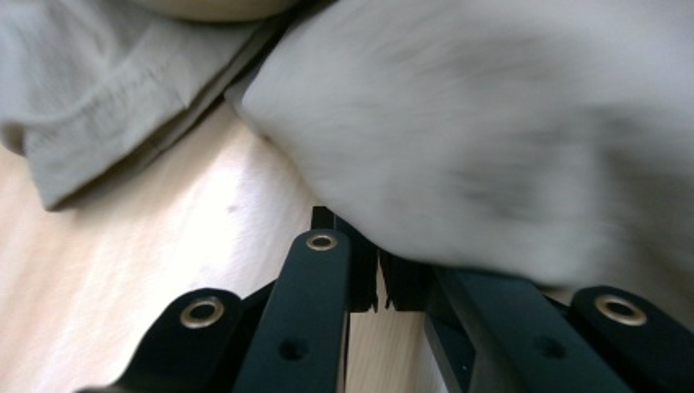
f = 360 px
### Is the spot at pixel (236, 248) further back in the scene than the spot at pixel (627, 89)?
Yes.

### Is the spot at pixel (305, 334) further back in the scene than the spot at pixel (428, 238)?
No.

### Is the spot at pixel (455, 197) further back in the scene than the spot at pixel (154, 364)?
Yes.

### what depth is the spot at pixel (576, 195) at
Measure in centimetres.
~7.0 centimeters.

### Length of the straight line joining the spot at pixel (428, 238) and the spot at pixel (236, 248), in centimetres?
~8.0 centimeters.

